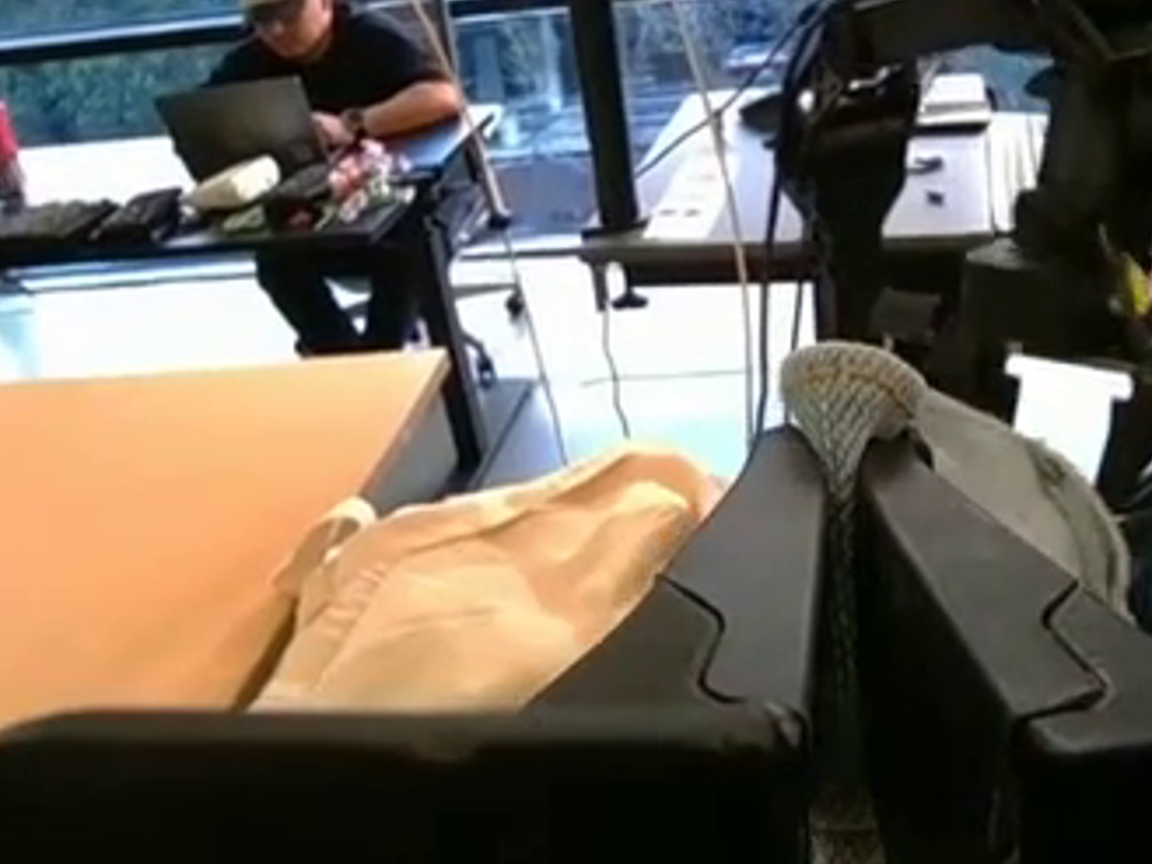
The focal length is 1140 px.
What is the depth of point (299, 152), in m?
2.327
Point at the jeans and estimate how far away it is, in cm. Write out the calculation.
Position in the image: (299, 274)
Edges: (275, 305), (412, 300)
Apparent span = sqrt((412 - 275)^2 + (305 - 300)^2) = 137 px
Real span: about 27.1 cm
Depth = focal length * real span / apparent span = 1140 * 27.1 / 137 = 225.5 cm
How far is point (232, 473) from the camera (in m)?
1.196
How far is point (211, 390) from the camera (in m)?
1.369
